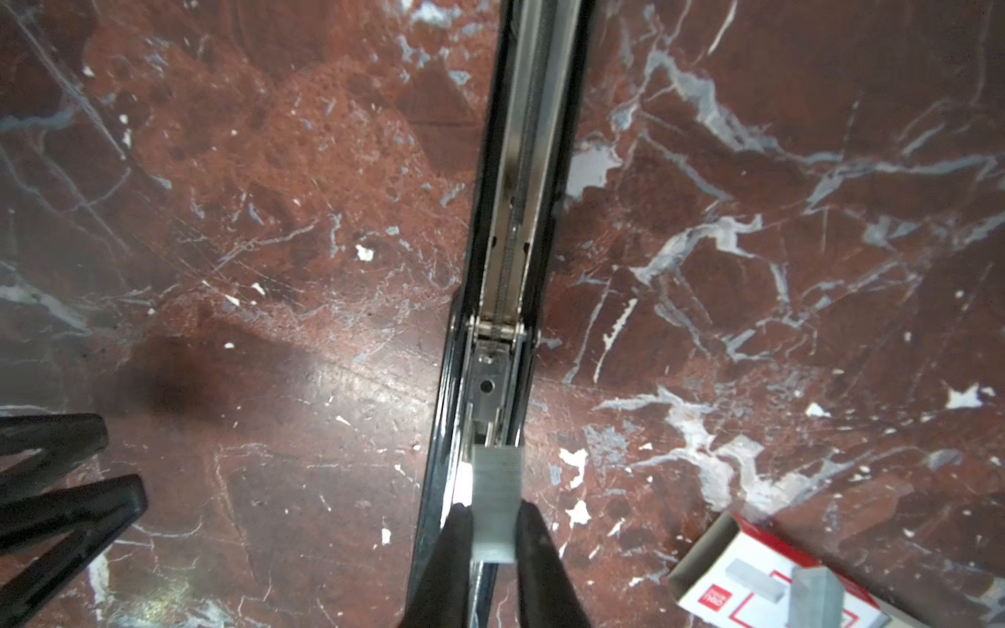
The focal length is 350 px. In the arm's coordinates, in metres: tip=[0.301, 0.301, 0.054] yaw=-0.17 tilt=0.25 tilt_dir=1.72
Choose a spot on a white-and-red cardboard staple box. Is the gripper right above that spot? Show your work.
White-and-red cardboard staple box: at (762, 587)
Where the gripper would land: (485, 518)
Gap right in the image ≈ 0.104 m
Gap up in the image ≈ -0.056 m
Image right, in the arm's axes = (cos(yaw), sin(yaw)) = (cos(-0.17), sin(-0.17)) = (0.986, -0.169)
Image up, in the arm's axes = (-sin(yaw), cos(yaw)) = (0.169, 0.986)
Move = gap right × image right + gap up × image up = 0.104 × (0.986, -0.169) + (-0.056) × (0.169, 0.986) = (0.093, -0.073) m
New position = tip + move = (0.301, 0.301) + (0.093, -0.073) = (0.394, 0.228) m
Distance to move = √(0.093² + (-0.073)²) = 0.118 m
Lined up (within 0.02 m)? 0.118 ≥ 0.02, so no
